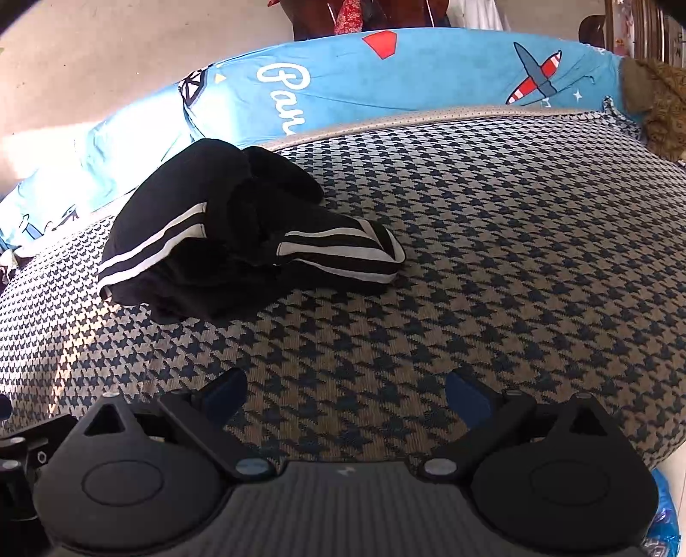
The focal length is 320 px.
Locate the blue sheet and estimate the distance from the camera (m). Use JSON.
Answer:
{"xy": [386, 82], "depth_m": 0.441}

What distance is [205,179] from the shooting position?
0.210m

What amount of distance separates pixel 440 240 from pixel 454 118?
0.318 m

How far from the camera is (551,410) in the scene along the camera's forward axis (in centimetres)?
7.4

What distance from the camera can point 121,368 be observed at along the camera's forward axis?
9.27 inches

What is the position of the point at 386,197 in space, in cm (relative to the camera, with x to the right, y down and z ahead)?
(4.3, -10.7, 32.9)

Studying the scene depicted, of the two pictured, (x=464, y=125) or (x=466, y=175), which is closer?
(x=466, y=175)

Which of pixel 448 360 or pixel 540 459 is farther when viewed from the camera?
pixel 448 360

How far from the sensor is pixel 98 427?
6.2 cm

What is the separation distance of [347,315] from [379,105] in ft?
1.333

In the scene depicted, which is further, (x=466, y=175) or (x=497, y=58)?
(x=497, y=58)

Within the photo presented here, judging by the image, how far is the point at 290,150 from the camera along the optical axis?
44.8 centimetres

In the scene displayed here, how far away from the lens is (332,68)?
1.394 feet

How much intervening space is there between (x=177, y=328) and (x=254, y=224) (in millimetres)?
122

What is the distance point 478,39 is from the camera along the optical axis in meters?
0.399

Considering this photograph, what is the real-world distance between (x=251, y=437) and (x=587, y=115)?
0.780 m

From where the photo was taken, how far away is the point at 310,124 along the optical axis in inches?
18.57

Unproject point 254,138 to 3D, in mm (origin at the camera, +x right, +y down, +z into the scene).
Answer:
(-152, -267, 472)
